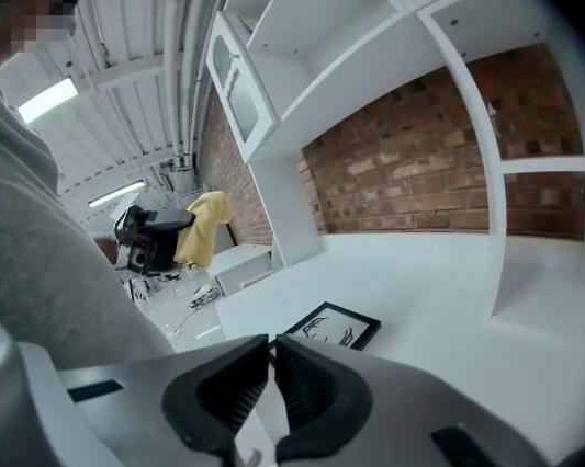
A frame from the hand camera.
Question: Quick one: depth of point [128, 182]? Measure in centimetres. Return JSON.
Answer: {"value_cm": 247.7}

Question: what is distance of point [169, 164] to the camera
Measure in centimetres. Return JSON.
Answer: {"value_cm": 278.7}

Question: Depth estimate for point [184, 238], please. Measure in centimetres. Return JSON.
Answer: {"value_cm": 20.7}

